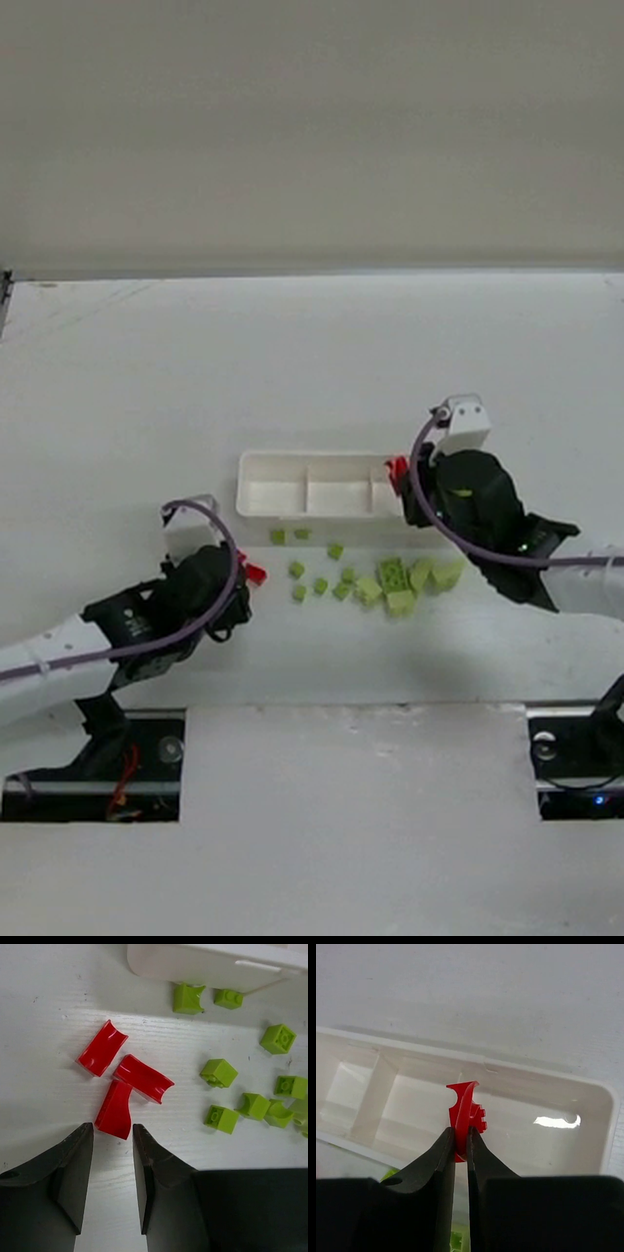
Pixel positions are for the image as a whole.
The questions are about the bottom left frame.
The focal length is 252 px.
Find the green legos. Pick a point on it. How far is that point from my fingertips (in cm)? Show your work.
Where the fingertips would meet: at (116, 1128), depth ≈ 14.9 cm
Green legos: at (253, 1104), depth ≈ 17.6 cm
Ahead = object depth - fingertip depth = 17.6 - 14.9 = 2.7 cm
Right of the fingertips ≈ 9.5 cm
Down from the fingertips ≈ -1.4 cm
Distance = sqrt(ahead^2 + right^2 + down^2) = sqrt(2.7^2 + 9.5^2 + (-1.4)^2) = 10.0 cm
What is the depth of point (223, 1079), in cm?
16.6
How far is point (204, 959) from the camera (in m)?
0.119
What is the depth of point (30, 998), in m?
0.142
